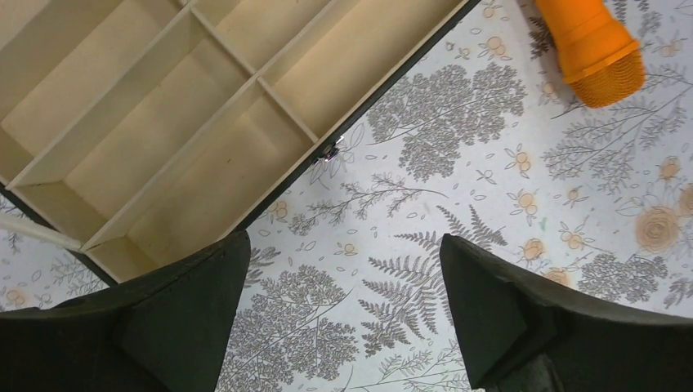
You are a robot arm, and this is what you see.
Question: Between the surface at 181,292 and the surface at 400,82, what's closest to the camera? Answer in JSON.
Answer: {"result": "surface at 181,292"}

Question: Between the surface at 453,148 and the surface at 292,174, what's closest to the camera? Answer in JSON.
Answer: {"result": "surface at 292,174"}

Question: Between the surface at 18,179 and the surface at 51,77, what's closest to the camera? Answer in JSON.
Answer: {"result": "surface at 18,179"}

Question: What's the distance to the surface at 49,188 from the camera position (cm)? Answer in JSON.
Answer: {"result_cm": 24.4}

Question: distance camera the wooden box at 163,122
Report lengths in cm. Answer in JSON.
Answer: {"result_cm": 26.4}

